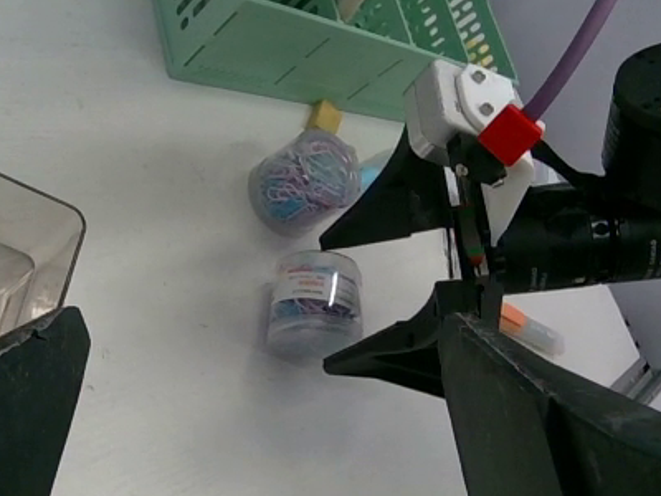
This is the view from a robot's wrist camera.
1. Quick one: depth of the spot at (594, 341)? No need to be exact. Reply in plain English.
Seen from the camera, the spot at (594, 341) lies at a depth of 73 cm.
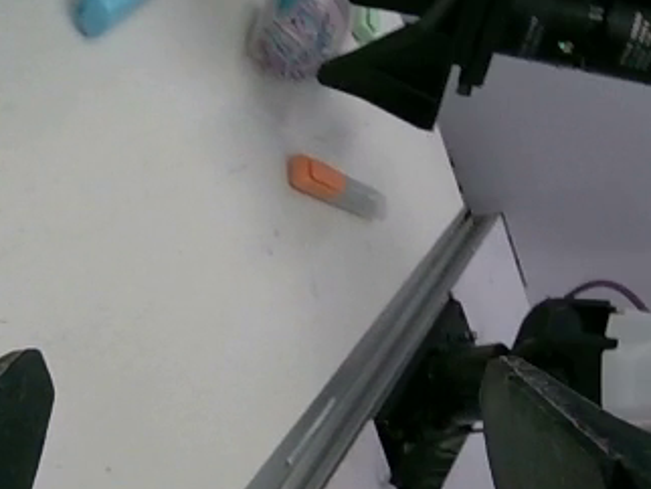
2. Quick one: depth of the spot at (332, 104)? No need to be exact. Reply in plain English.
Seen from the camera, the spot at (332, 104) lies at a depth of 61 cm.
